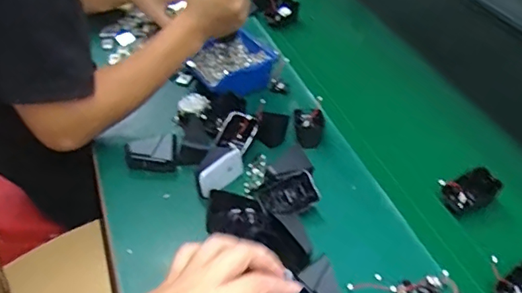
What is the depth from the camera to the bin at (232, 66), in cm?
82.0
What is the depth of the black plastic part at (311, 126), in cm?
75.2
